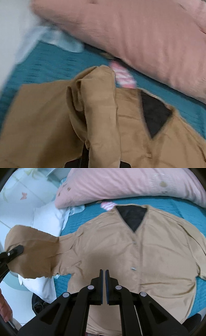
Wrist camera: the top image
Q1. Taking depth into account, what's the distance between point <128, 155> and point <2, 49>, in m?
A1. ~0.376 meters

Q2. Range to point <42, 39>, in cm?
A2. ~45.2 centimeters

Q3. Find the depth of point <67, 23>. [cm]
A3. ~41.0 centimeters

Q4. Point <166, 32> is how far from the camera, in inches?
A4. ~16.2 inches

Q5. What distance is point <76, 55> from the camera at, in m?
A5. ~0.469 meters

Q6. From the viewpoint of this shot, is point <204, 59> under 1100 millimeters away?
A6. yes

